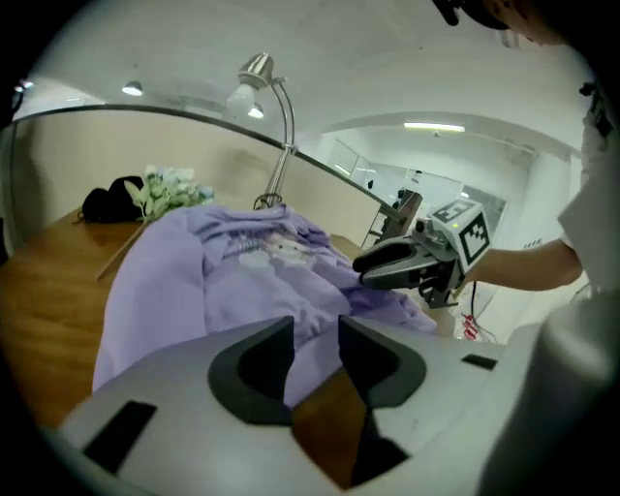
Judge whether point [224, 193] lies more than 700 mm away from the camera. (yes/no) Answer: no
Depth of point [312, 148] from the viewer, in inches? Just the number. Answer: 120.2
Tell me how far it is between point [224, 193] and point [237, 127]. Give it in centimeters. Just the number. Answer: 20.5
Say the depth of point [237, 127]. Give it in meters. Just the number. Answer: 0.334
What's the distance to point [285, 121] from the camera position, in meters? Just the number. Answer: 0.280
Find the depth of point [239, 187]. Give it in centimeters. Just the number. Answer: 40.8
